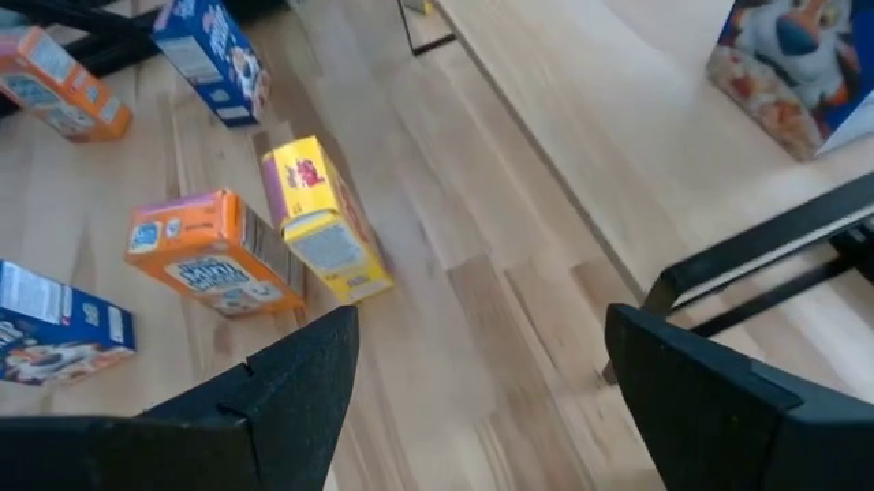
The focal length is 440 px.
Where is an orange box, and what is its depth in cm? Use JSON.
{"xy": [205, 246], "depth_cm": 28.5}
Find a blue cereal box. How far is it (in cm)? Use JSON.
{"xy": [64, 329], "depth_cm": 32.6}
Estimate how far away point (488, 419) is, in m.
0.318
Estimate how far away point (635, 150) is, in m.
0.227
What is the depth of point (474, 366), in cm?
33.6
